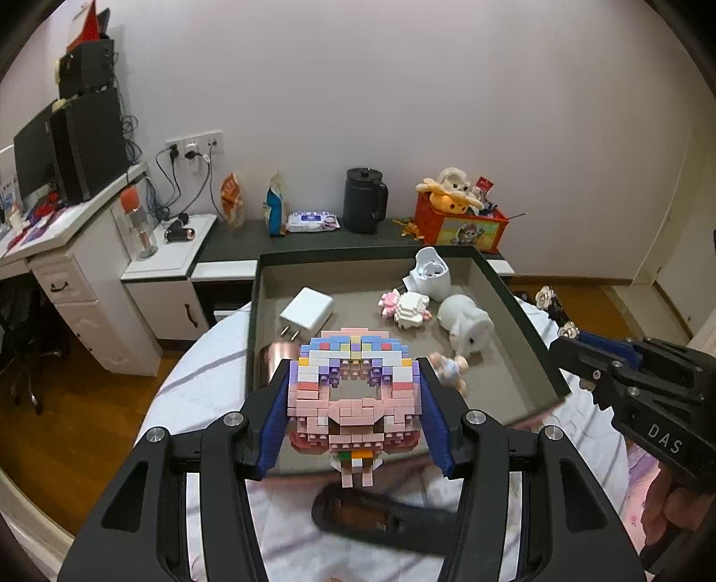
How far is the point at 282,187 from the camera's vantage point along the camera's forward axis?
100.3cm

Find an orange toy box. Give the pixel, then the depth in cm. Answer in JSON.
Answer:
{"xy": [461, 223], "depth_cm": 92.3}

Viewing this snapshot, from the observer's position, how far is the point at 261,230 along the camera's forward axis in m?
1.010

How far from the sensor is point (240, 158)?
35.28 inches

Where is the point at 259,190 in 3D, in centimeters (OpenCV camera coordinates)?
(-36.6, -41.1, 99.9)

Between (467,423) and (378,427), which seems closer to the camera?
(467,423)

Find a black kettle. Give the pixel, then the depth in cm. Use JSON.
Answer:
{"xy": [364, 206], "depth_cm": 95.0}

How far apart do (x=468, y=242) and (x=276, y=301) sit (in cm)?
88.2

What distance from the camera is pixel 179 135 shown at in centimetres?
77.8

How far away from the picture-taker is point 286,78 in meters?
0.716

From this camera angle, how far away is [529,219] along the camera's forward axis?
1.211m

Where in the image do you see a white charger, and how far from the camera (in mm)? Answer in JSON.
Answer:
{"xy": [307, 310], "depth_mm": 287}

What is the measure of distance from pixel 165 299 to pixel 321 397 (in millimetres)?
980

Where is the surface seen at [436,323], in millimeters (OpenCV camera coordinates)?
(101, 34, 315)

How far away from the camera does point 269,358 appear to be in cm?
22.0

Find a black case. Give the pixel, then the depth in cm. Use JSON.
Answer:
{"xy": [381, 519], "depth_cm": 15.8}

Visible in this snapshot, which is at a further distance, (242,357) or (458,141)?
(458,141)

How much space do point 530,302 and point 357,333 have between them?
167.9 centimetres

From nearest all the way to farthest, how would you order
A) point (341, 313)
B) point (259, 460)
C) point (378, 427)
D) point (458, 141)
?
point (259, 460) → point (378, 427) → point (341, 313) → point (458, 141)

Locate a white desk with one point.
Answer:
[67, 250]

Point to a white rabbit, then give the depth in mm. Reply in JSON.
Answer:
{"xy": [468, 329], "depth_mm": 252}

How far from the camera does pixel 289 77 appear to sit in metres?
0.715

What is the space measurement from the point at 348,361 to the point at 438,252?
279 mm
